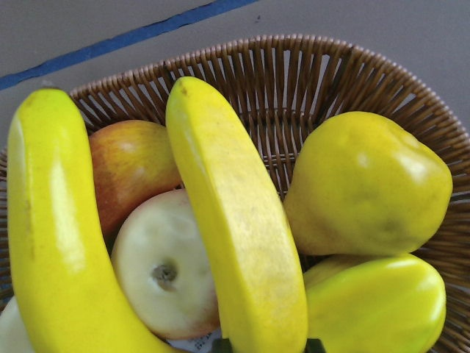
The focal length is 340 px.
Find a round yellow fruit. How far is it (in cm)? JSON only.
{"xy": [369, 191], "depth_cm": 14.9}
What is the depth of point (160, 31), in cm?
24.7
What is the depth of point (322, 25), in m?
0.229
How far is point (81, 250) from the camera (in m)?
0.135
